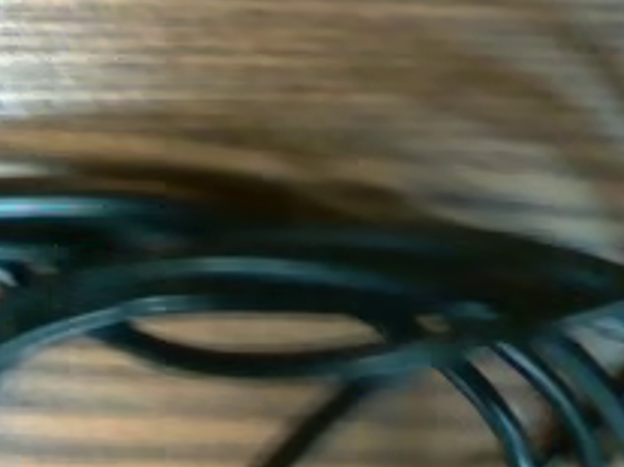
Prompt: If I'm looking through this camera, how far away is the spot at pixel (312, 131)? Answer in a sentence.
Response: The spot at pixel (312, 131) sits about 11.4cm away.

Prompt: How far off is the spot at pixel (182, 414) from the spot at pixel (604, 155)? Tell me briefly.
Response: Looks like 6.8cm.

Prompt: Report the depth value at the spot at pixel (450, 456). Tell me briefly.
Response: Looks like 15.0cm.

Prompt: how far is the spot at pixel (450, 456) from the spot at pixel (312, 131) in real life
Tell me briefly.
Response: Straight line: 6.2cm.

